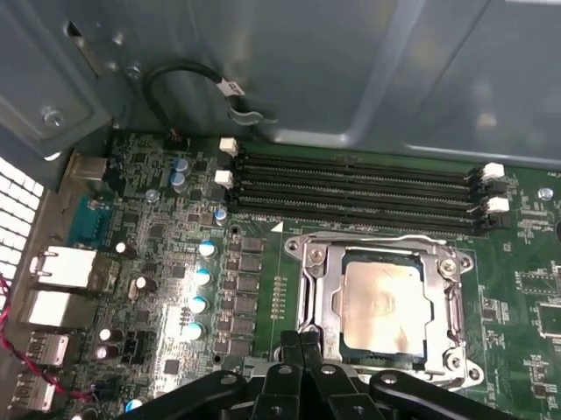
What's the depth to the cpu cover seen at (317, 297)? Approximately 174 millimetres
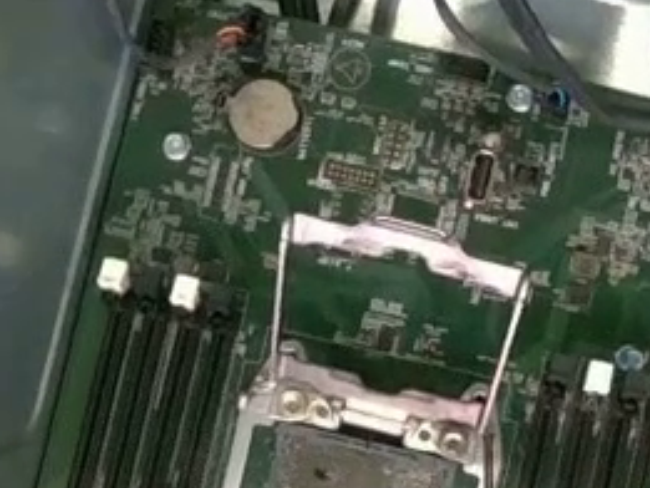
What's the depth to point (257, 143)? Approximately 286 millimetres
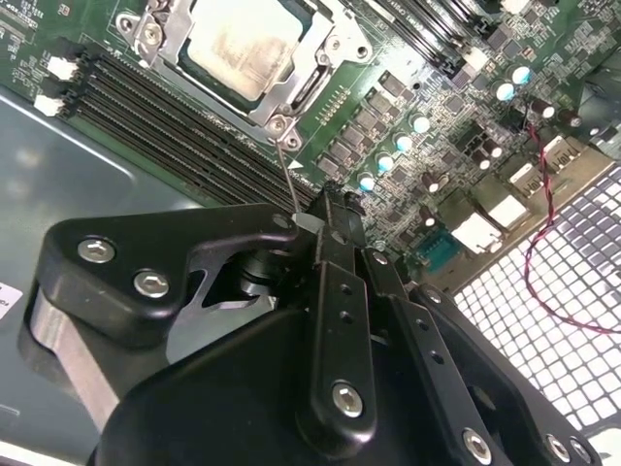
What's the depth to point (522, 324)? Approximately 170 millimetres
